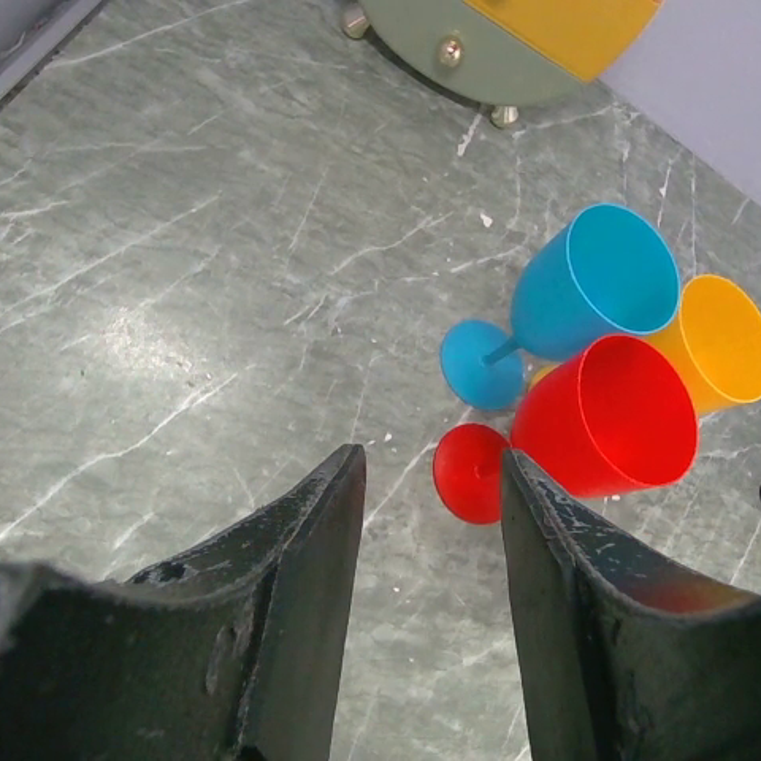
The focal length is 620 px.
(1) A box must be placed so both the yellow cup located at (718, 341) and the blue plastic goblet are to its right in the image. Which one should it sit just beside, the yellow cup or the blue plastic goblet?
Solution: the blue plastic goblet
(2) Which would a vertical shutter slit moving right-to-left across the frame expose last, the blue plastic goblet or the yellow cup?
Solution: the blue plastic goblet
